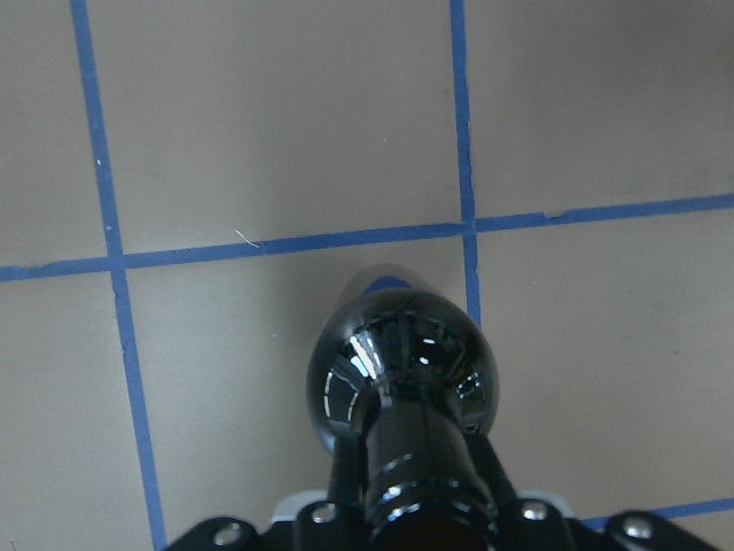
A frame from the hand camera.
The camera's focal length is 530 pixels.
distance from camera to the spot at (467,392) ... 18 centimetres
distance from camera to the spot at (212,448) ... 38 centimetres
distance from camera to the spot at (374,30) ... 35 centimetres
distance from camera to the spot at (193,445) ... 38 centimetres
